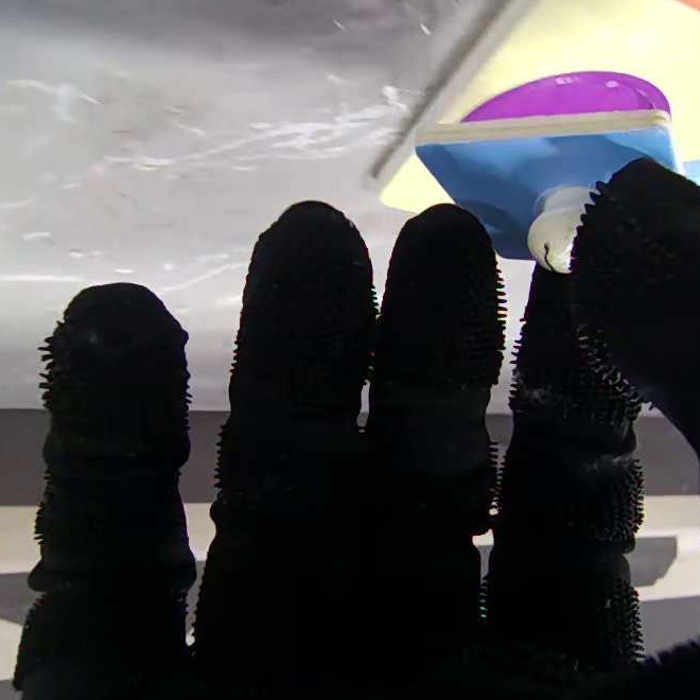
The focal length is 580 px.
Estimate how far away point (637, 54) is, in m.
0.103
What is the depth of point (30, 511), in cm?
35.6
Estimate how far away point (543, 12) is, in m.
0.093
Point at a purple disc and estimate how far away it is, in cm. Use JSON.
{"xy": [588, 90], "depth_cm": 11.2}
